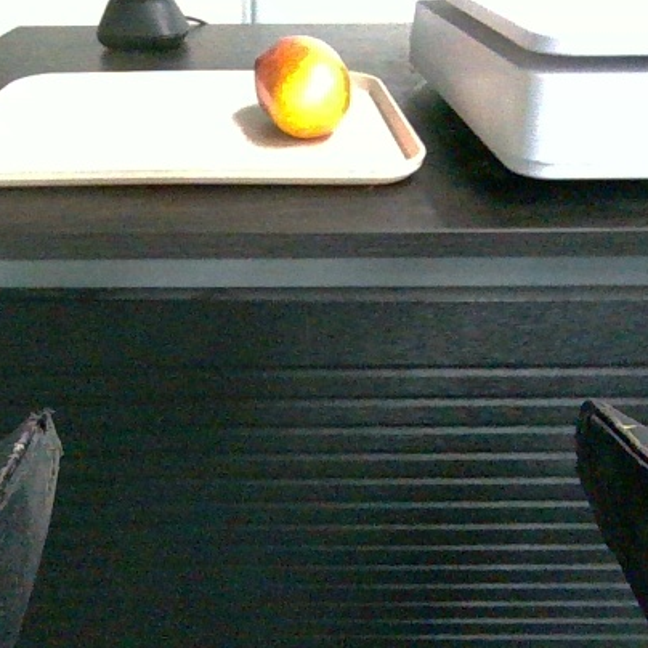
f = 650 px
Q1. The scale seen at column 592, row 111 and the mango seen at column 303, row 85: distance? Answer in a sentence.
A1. I'd say 16.7 centimeters.

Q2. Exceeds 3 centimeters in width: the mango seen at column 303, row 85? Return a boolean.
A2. true

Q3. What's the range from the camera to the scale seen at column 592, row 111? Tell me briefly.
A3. 31.6 centimeters.

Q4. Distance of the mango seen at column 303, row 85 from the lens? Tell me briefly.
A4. Estimated at 40.6 centimeters.

